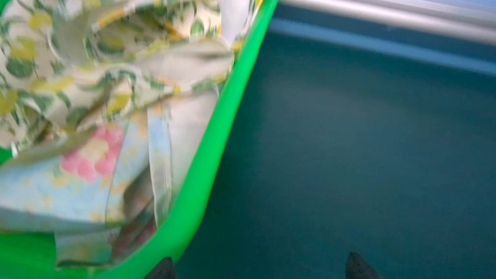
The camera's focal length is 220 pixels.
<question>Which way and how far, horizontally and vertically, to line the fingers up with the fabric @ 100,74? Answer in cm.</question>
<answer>Left 11.1 centimeters / up 5.3 centimeters</answer>
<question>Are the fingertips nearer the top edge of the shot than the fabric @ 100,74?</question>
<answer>No</answer>
